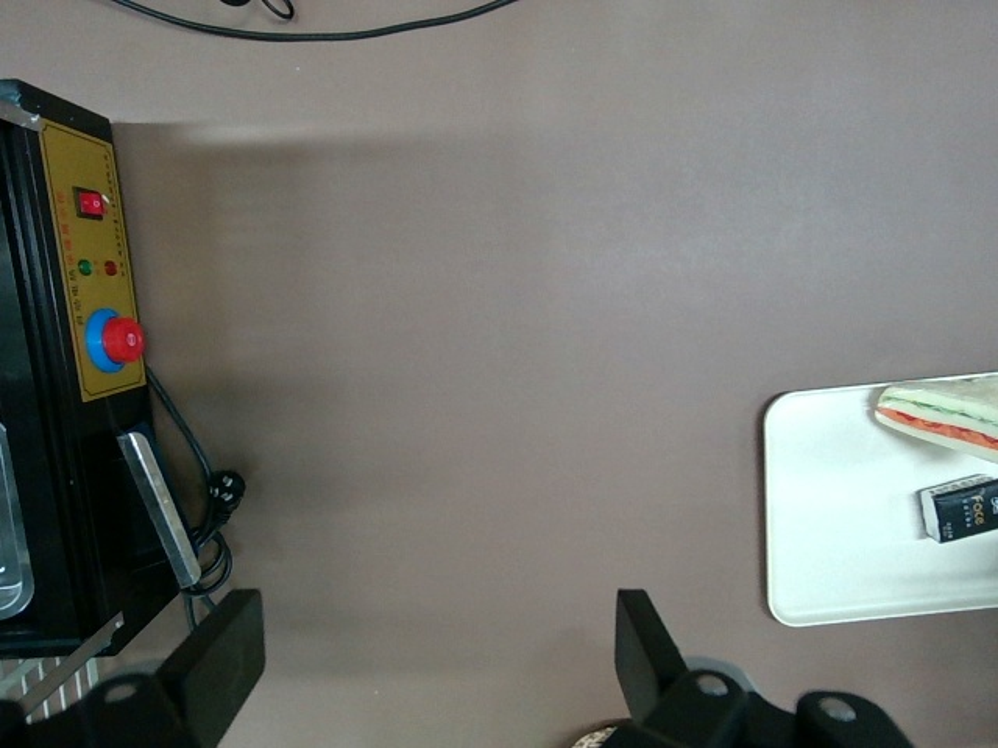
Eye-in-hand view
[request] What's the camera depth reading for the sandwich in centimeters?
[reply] 53.6
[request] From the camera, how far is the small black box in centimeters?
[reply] 60.5
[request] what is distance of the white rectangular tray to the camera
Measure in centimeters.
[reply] 63.5
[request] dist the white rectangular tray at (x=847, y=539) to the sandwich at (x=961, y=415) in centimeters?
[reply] 17.5
